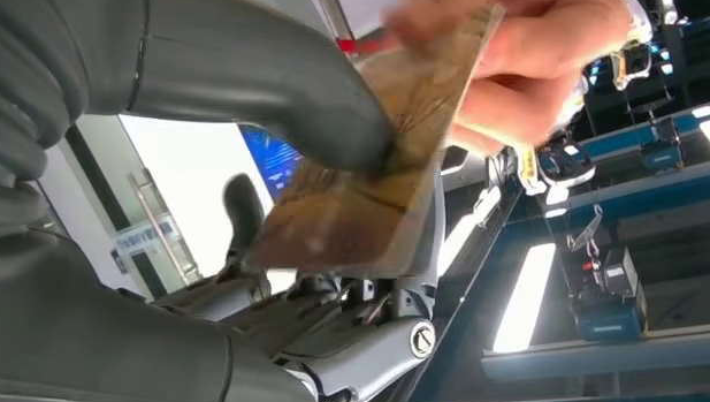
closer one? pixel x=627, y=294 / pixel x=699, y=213 pixel x=627, y=294
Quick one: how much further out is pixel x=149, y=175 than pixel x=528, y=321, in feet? 1.4
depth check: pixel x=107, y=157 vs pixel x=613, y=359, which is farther pixel x=107, y=157
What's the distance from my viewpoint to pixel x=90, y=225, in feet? 10.2
